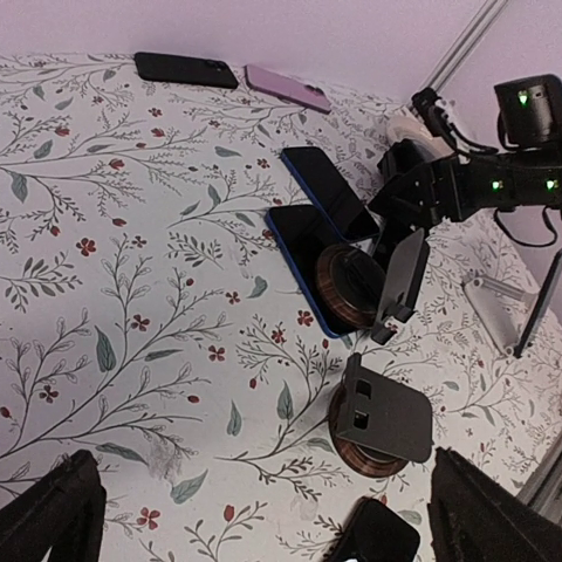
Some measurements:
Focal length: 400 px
Laterally, the blue-edged phone near (x=303, y=233) lies away from the gripper tips by 3.8cm right.
Only counting the approach direction, the blue-edged phone near (x=303, y=233) is forward of the fingertip plane by 31.8cm.
